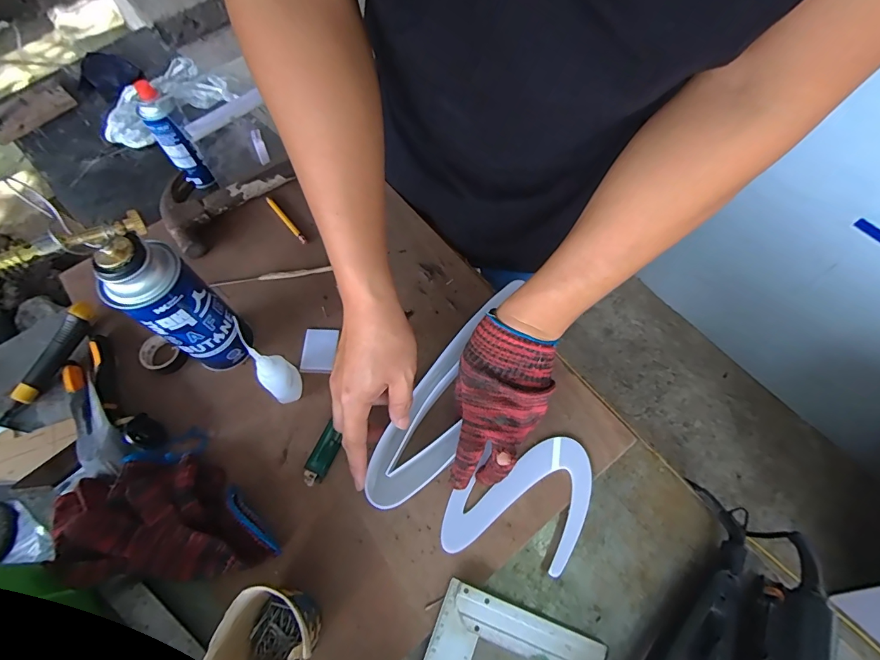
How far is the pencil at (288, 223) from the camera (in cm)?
56.5
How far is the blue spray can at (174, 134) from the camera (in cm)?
76.3
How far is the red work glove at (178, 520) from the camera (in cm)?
40.1
